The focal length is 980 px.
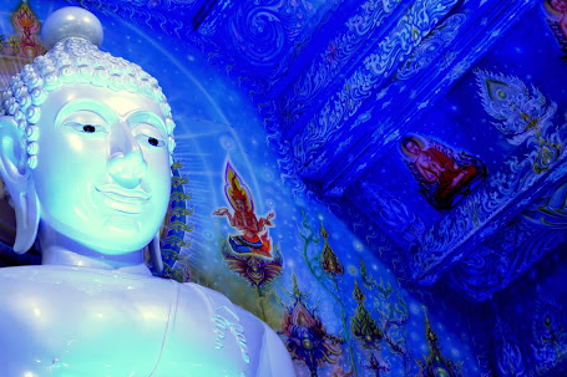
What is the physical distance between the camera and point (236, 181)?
5.00 metres

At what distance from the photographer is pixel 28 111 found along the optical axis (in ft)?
12.1

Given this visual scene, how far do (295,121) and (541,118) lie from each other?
1.30 m

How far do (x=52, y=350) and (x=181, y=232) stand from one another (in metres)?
1.60

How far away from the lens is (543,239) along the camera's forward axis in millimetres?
5063

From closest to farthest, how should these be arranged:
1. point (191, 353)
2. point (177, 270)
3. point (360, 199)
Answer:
1. point (191, 353)
2. point (177, 270)
3. point (360, 199)

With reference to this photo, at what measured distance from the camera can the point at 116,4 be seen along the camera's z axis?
16.9ft

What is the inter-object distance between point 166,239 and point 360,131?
1.20 metres

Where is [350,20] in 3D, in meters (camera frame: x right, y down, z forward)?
(0.34, -0.85, 4.98)

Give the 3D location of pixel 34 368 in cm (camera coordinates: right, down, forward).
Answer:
(-77, 55, 299)

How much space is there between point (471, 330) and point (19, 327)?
9.76 ft

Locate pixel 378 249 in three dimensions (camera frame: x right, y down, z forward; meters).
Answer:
(0.51, 0.33, 5.31)

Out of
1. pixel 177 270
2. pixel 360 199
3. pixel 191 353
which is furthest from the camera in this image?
pixel 360 199

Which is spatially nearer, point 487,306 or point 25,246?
point 25,246

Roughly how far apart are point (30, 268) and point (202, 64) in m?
2.28

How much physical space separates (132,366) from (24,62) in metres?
2.03

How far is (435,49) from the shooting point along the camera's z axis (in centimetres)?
470

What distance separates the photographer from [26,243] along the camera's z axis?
11.9 feet

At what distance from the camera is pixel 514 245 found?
513 centimetres

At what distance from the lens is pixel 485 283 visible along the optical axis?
17.4 ft

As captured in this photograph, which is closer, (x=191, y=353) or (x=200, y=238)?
(x=191, y=353)

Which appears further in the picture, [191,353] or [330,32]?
[330,32]

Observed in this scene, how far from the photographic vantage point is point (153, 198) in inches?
143
